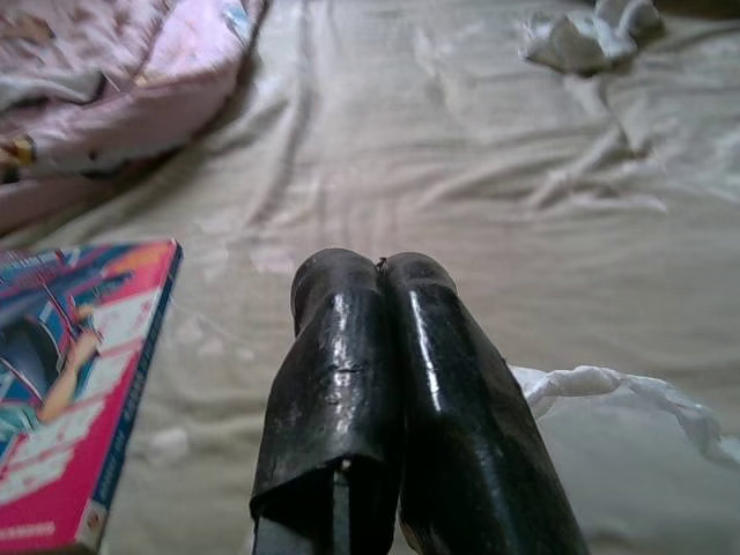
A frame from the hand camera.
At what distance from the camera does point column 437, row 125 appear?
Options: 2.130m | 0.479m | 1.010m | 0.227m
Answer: 0.479m
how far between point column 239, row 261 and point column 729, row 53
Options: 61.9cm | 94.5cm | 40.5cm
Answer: 61.9cm
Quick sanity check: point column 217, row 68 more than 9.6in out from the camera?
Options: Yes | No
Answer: Yes
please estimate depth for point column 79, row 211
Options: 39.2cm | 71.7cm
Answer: 39.2cm
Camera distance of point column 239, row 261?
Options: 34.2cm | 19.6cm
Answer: 34.2cm
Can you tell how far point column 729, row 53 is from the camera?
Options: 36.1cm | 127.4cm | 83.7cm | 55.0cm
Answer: 55.0cm
